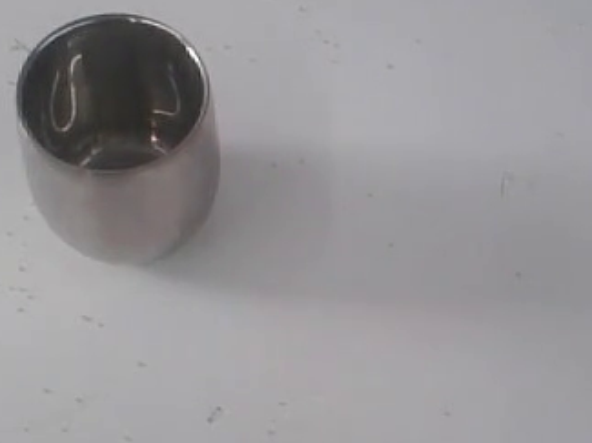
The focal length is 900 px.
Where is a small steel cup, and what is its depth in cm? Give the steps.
Location: (117, 123)
Opposite edges: (101, 15), (136, 262)
Span in the image = sqrt((136 - 101)^2 + (262 - 15)^2) = 249 px
Real span ≈ 9.0 cm
Distance = focal length * real span / span in the image = 900 * 9.0 / 249 = 32.5 cm
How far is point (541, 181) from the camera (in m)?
0.38
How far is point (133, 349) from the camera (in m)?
0.36
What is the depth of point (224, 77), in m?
0.41
